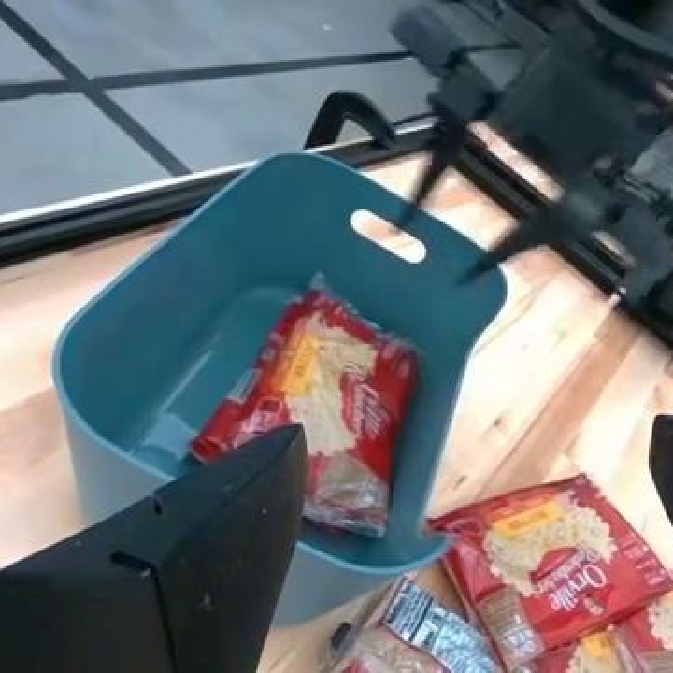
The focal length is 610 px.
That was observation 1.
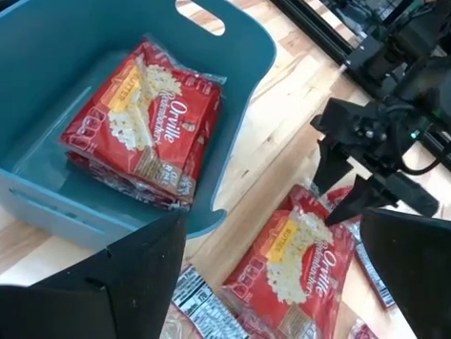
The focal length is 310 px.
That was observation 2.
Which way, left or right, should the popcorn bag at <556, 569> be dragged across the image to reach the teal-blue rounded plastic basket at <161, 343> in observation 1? Left
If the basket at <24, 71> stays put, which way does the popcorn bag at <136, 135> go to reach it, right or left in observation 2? Left
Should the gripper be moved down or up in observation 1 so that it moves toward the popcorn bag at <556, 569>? Down
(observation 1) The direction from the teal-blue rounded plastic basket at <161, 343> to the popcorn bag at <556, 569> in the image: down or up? Down
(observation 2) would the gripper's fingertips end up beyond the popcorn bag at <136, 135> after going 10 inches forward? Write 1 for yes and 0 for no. 1
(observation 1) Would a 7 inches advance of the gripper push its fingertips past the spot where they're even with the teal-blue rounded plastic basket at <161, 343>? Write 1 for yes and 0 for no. 0
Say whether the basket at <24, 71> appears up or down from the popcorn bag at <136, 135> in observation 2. Up
